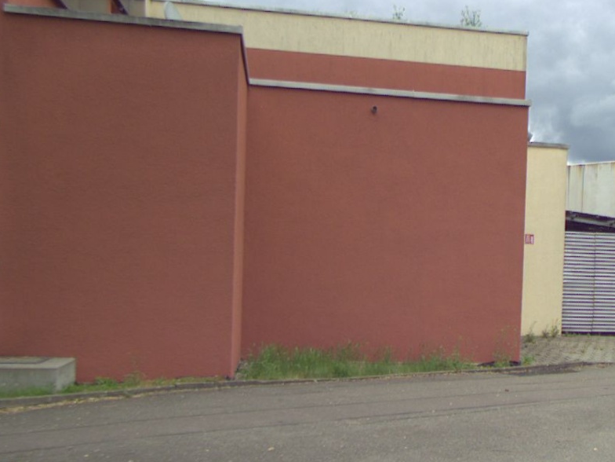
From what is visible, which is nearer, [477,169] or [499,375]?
[499,375]

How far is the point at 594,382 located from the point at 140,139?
652 centimetres

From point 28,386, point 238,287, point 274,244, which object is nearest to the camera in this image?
point 28,386

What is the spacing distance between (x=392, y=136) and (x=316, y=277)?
7.71 feet

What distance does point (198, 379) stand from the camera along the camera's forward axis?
8783mm

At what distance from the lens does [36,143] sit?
362 inches

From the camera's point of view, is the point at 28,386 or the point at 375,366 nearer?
the point at 28,386

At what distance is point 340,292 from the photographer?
462 inches

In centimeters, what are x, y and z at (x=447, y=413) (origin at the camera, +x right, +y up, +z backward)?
(141, -176, -764)

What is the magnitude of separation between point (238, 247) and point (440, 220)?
340cm

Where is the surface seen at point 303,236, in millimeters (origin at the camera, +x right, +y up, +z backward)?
(-42, -76, -11778)

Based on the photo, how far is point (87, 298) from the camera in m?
9.18

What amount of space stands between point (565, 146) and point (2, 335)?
11.1 m

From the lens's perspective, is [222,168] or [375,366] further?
[375,366]

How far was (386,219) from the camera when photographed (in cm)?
1183

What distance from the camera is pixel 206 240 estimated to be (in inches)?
362

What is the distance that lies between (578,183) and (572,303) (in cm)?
2797

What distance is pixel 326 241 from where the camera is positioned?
11791 millimetres

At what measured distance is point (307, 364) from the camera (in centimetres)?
1010

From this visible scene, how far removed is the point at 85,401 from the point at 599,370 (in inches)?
290

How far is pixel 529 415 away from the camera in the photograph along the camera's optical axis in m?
7.71

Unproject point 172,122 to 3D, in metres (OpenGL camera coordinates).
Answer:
(-1.47, 1.16, -9.22)

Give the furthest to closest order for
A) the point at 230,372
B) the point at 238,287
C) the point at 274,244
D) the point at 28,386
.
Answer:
the point at 274,244
the point at 238,287
the point at 230,372
the point at 28,386
